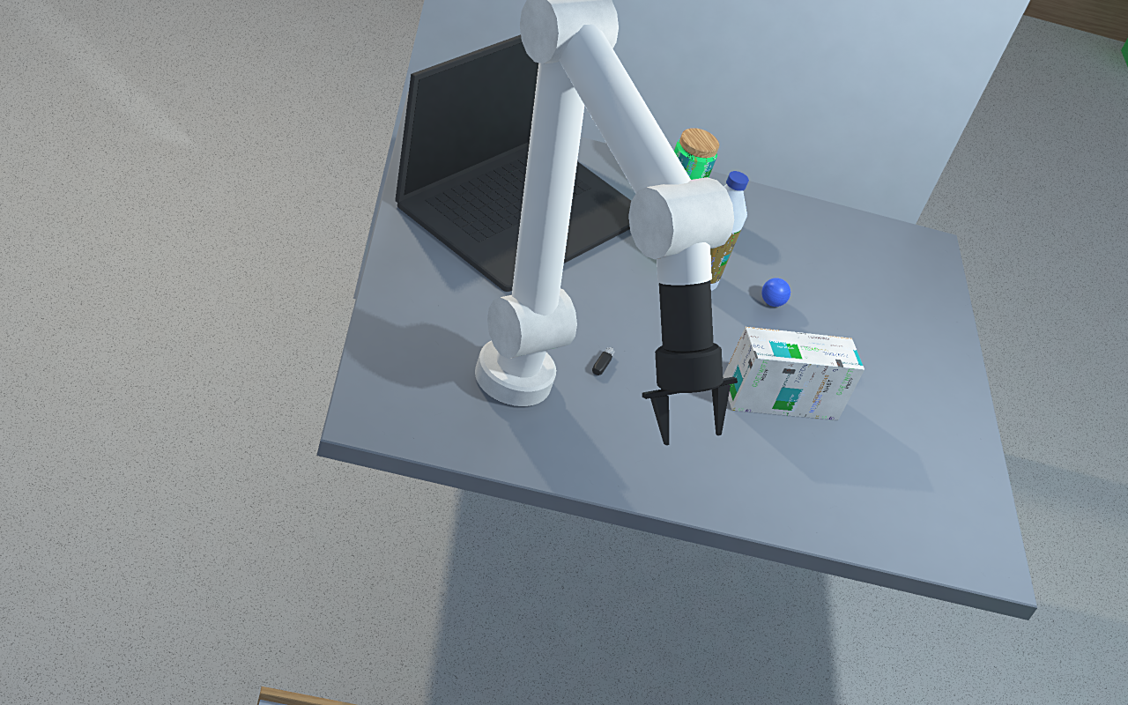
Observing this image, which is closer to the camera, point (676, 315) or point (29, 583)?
point (676, 315)

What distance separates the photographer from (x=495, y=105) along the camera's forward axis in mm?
2446

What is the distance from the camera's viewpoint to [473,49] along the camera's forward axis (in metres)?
2.820

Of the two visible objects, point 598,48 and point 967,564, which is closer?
point 598,48

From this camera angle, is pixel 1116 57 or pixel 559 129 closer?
pixel 559 129

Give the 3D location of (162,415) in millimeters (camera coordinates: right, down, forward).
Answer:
(-699, 110, 2828)

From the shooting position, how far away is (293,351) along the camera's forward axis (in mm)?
3037

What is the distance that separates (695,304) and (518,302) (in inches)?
12.99

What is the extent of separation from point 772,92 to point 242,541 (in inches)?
46.81

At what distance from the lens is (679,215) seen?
1.757 m

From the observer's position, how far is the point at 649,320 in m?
2.345

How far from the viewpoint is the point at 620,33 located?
2784 millimetres

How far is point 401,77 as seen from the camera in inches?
150.89

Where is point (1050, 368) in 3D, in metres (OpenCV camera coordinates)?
(1.096, 0.037, 3.652)

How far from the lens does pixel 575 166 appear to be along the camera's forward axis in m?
1.988

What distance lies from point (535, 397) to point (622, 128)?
1.466 feet

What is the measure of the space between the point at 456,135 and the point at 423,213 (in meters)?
0.133
